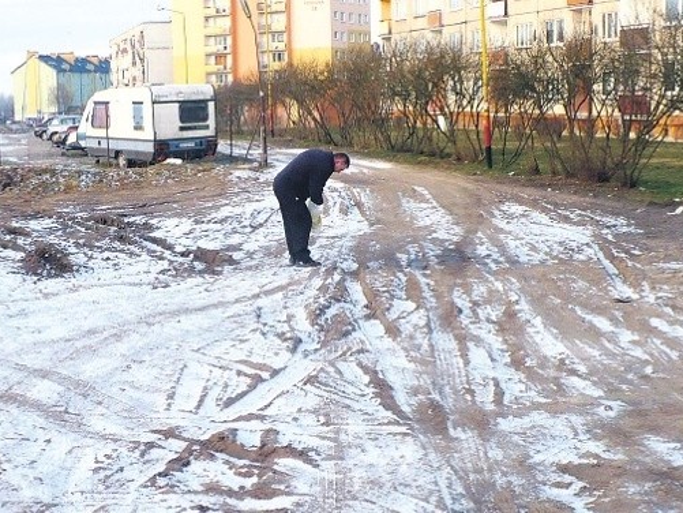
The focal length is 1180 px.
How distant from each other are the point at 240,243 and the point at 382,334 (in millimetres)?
5990

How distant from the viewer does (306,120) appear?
4633 centimetres

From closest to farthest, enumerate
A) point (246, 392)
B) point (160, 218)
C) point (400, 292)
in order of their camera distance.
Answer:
point (246, 392) < point (400, 292) < point (160, 218)

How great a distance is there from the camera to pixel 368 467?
22.1 feet

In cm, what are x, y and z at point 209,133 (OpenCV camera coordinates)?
(-369, -344, 3280)

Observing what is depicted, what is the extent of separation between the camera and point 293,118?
49.4 meters

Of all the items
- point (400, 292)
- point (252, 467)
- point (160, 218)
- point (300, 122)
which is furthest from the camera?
point (300, 122)

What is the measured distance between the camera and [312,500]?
621cm

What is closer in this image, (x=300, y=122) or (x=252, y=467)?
(x=252, y=467)

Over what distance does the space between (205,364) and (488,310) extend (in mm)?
3257

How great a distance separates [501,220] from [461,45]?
1514 cm

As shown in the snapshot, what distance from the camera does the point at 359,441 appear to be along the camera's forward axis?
7.22 metres

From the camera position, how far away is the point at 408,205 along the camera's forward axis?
20158 mm

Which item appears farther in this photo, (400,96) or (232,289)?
(400,96)

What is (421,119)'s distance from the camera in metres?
32.2

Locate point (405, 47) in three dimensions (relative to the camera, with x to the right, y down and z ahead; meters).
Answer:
(1.86, -6.08, 34.22)

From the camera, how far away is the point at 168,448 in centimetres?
708

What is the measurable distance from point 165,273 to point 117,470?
274 inches

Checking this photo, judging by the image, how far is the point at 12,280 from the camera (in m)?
12.9

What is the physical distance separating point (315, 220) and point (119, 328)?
409cm

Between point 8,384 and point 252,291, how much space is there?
402 cm

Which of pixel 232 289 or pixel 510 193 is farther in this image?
pixel 510 193

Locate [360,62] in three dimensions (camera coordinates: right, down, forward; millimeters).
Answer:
(593, -6036, 36574)
